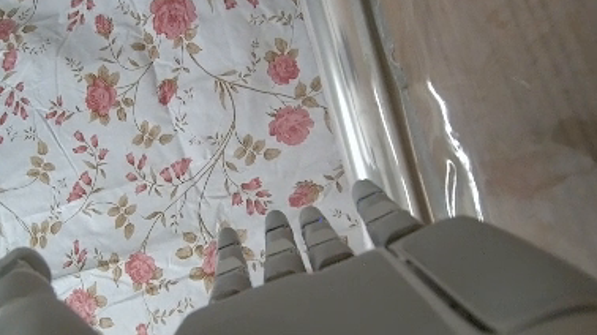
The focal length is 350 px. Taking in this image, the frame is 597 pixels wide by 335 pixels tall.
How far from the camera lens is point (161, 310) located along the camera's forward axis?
0.49m

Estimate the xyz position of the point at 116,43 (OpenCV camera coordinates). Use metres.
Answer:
(-0.321, -0.201, 0.576)

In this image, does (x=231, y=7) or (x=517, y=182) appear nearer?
(x=517, y=182)

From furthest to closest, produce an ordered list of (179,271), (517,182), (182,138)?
(182,138) → (179,271) → (517,182)

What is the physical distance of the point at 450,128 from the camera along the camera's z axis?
20.9 cm

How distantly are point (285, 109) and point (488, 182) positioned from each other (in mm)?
389

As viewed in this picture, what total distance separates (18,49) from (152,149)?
1.036 feet

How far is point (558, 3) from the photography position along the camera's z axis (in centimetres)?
12.9

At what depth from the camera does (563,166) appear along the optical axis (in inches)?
5.63

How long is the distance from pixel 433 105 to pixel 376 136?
5.5 cm

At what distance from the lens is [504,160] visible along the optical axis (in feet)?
0.57

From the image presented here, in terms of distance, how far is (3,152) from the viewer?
1.763 feet

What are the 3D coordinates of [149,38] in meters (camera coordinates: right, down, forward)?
(-0.261, -0.206, 0.582)

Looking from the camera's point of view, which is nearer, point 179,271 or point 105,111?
point 179,271

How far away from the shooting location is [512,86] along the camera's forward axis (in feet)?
0.52

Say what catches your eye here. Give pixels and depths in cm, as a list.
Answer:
- roll [368, 116]: 27.2 cm

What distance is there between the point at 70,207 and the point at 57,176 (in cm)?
5.7

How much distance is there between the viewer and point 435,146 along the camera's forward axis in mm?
233
